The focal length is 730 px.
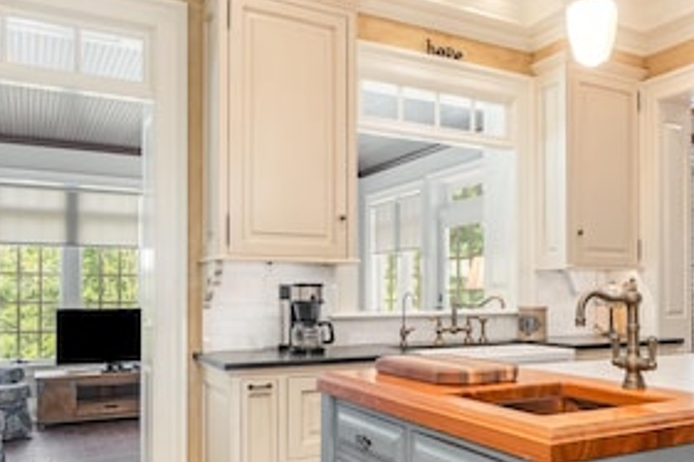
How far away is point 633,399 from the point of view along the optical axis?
5.39 feet

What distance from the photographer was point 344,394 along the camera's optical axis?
2.02m

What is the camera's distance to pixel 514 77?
4.96 metres

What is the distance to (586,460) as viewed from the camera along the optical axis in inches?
48.5

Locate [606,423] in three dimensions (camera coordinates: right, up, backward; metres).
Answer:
(0.50, -0.37, -1.30)

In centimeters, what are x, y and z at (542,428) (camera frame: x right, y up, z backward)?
(36, -36, -127)

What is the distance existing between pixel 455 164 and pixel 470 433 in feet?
18.7

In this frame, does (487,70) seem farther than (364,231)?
No

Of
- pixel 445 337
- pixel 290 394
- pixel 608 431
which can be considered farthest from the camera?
pixel 445 337

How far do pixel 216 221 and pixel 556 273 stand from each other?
2.45 metres

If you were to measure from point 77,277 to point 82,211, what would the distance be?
29.4 inches

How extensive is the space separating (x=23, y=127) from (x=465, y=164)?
4475 millimetres

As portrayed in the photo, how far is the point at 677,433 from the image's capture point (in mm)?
1314

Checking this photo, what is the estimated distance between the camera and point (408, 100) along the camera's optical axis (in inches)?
190

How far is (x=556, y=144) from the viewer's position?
476 centimetres

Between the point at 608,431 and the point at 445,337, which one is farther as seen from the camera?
the point at 445,337

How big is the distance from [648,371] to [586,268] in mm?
2765

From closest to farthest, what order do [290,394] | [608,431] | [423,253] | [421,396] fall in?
[608,431] < [421,396] < [290,394] < [423,253]

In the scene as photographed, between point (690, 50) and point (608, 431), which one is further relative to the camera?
point (690, 50)

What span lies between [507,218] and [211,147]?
7.11 feet

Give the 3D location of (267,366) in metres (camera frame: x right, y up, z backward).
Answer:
(-0.34, -0.62, -3.36)

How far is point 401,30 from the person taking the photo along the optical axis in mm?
4667

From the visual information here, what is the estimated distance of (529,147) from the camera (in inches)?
195
